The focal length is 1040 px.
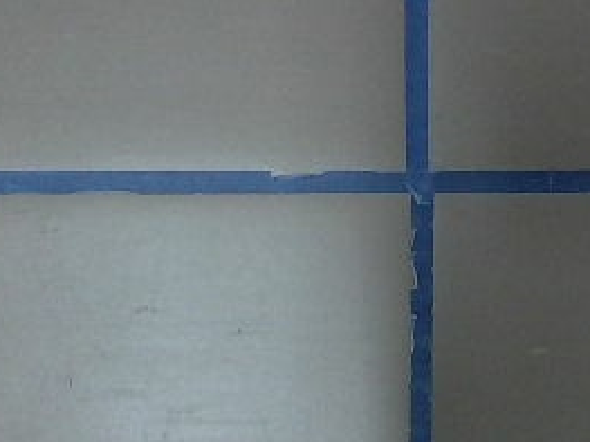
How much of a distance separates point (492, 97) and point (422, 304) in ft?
0.306

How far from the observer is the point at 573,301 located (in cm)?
44.0

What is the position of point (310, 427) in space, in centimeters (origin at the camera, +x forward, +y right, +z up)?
(45.6, 0.7, -9.1)

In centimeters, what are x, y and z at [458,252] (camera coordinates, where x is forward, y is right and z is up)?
(44.3, 7.0, -1.3)

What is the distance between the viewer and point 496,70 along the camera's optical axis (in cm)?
43.4

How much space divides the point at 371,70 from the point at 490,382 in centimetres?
14.4

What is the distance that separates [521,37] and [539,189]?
0.065m

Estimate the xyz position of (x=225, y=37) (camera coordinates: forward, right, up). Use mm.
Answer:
(442, -28, 77)

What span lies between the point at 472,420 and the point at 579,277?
3.10 inches

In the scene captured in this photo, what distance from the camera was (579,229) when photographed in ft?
1.433

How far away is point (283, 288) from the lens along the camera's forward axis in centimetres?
45.1

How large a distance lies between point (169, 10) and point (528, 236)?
0.585ft

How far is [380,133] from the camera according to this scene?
0.440 m

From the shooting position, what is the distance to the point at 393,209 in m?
0.443

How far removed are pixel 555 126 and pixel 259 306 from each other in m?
0.148

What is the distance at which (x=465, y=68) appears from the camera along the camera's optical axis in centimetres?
43.5

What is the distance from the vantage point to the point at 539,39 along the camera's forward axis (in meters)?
0.431

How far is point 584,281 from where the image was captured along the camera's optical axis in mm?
439
